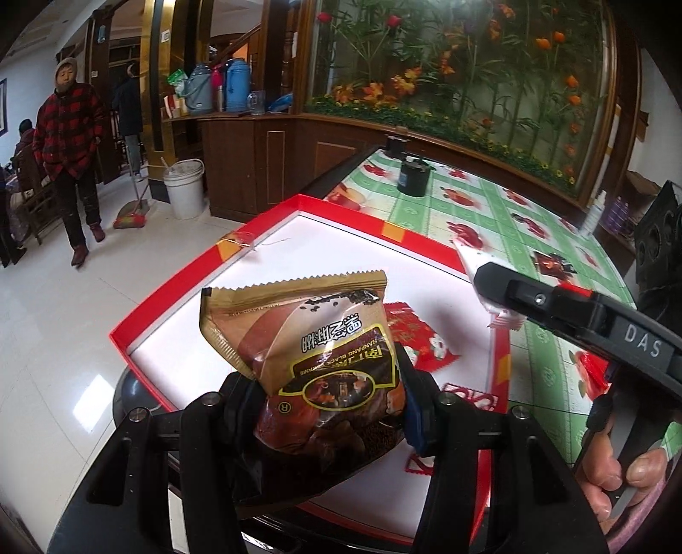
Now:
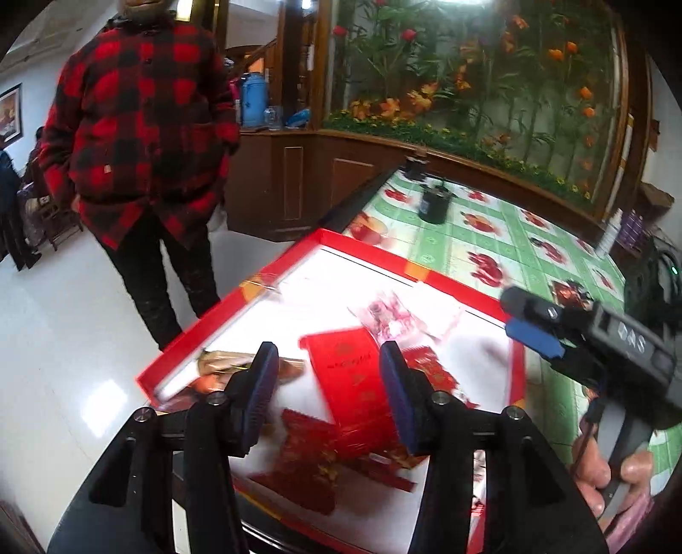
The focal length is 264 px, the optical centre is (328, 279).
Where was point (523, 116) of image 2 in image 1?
[507, 102]
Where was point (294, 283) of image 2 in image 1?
[272, 245]
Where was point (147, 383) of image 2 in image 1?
[121, 340]
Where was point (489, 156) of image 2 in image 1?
[472, 139]
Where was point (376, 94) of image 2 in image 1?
[359, 79]
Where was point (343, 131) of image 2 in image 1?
[325, 114]
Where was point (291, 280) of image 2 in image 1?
[269, 242]
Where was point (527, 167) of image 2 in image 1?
[511, 151]
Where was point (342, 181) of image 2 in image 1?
[324, 164]
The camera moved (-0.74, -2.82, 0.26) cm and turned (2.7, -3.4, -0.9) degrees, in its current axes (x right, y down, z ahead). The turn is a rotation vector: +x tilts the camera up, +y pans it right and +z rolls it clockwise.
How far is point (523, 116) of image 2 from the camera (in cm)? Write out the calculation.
In image 1: (507, 102)
Lens distortion: too large to triangulate
Estimated depth ≈ 89.7 cm
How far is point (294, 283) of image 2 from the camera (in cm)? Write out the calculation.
In image 1: (272, 245)
Lens distortion: small
Corrected for the turn = (272, 245) rotated by (-2.7, 3.4, 0.9) degrees = (289, 257)
Parallax in y = 257 - 283 = -26 px
Pixels from centre = 257 - 279 = -22 px
Depth = (focal length × move down - pixels from centre × move ahead) / parallax = (264 × (-2.82) - (-22) × 0.26) / (-26) = (-744.48 - (-5.72)) / (-26) = -738.76 / (-26) = 28.4 cm
